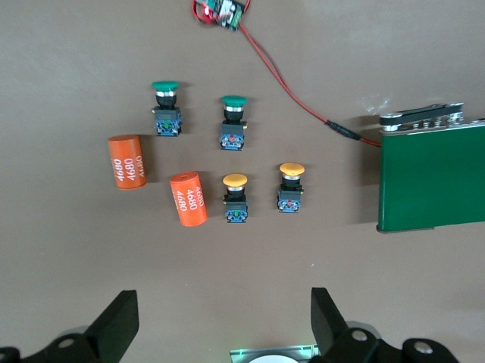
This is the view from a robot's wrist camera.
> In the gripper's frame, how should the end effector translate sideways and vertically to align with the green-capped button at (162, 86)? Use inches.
4.2 to the left, 7.0 up
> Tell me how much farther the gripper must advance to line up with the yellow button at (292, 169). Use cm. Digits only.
30.2
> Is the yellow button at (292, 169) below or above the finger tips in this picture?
above
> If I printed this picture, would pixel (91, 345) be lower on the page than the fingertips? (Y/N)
Y
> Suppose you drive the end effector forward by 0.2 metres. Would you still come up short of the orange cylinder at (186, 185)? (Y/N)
Y
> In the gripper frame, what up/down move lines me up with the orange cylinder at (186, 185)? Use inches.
1.4 up
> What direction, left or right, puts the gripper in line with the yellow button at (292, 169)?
right
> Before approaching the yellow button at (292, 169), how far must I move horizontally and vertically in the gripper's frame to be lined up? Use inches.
3.3 to the right, 2.3 up
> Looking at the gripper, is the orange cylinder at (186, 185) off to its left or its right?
left
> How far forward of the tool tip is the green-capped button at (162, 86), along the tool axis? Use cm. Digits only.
26.7
